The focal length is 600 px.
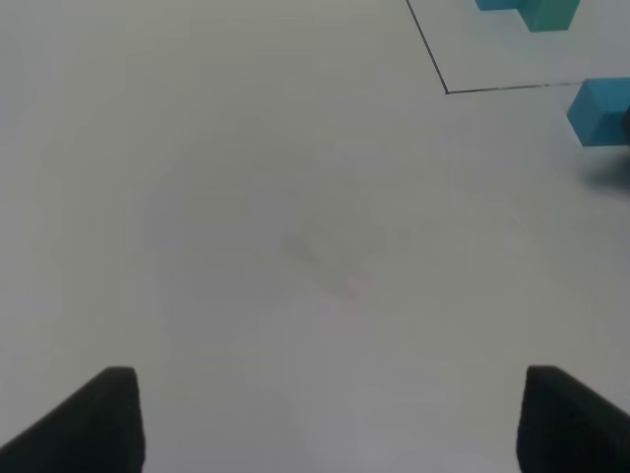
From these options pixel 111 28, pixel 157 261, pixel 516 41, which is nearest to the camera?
pixel 157 261

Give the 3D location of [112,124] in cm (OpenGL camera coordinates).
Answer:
(-16.2, 9.0, -46.8)

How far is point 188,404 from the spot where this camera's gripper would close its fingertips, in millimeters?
245

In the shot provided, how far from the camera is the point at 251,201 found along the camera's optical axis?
0.44 meters

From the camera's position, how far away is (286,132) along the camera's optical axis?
48.4cm

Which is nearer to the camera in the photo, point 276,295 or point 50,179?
point 276,295

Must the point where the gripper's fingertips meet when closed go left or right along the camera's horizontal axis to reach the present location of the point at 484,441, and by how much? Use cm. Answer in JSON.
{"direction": "right", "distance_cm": 9.2}

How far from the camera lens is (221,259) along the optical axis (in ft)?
1.33

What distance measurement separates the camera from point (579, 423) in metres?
0.10

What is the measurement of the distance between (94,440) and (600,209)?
1.498 feet

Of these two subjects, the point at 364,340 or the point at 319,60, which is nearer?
the point at 364,340

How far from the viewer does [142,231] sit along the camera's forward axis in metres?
0.41

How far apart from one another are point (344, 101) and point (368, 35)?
0.10m

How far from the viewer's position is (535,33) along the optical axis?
60.1 cm

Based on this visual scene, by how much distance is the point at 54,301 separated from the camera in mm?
376

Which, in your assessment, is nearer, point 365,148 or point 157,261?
point 157,261

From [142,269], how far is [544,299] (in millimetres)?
274

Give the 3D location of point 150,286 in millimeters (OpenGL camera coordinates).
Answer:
(-111, -30, -389)

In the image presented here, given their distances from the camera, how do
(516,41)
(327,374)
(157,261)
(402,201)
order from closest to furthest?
(327,374)
(157,261)
(402,201)
(516,41)

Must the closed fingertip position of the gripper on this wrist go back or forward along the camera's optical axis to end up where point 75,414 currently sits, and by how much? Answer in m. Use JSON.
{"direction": "back", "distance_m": 0.026}

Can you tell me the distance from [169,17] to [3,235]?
0.26 m

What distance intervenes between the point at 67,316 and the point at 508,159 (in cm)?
35.2

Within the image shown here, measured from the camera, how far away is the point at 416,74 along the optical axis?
1.783ft

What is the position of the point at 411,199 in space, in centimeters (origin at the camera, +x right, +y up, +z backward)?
(7.0, 3.1, -45.6)

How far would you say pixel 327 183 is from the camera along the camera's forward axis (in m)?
0.46

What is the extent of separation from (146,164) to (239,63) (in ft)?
0.45

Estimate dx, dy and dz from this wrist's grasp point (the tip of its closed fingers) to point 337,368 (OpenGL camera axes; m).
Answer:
(0.007, -0.049, -0.245)
